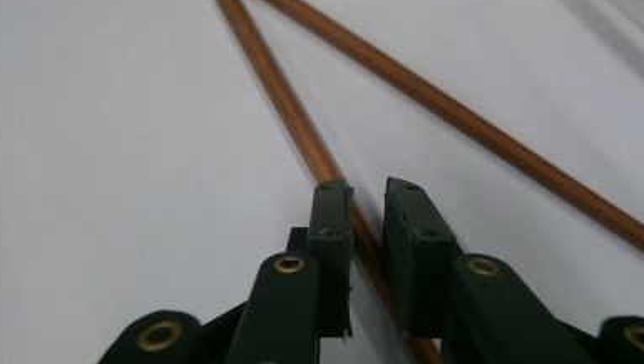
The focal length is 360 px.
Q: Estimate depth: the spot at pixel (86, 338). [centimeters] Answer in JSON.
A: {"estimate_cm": 10.7}
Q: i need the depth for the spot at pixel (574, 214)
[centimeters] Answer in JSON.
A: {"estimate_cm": 10.8}
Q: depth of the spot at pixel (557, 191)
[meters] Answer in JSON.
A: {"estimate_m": 0.110}
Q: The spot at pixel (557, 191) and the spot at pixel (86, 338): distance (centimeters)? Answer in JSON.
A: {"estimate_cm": 14.8}
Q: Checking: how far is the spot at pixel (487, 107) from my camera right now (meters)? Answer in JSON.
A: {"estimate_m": 0.124}
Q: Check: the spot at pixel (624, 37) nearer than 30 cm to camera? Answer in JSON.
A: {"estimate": true}
